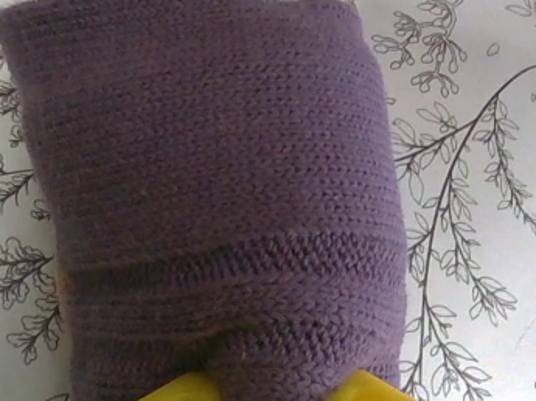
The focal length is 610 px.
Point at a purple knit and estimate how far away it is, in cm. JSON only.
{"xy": [208, 132], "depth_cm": 8.6}
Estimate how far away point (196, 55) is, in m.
0.088
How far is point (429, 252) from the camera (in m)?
0.155
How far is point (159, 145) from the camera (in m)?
0.087
